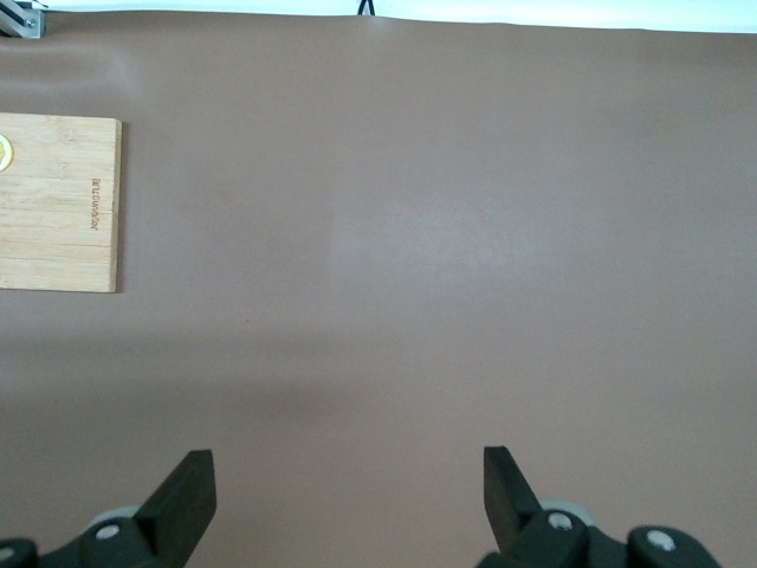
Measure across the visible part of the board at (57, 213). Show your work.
True span ≈ 23.5 cm
Edge pixels: (55, 289), (61, 116)
Apparent span = sqrt((61 - 55)^2 + (289 - 116)^2) = 173 px
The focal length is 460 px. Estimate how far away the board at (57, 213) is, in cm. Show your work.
Depth = focal length * true span / apparent span = 460 * 23.5 / 173 = 62.5 cm
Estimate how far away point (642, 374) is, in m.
0.65
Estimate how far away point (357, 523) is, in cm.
64.4
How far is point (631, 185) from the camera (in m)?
0.64
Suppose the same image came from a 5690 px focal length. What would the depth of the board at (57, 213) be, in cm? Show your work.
Depth = focal length * true span / apparent span = 5690 * 23.5 / 173 = 772.9 cm
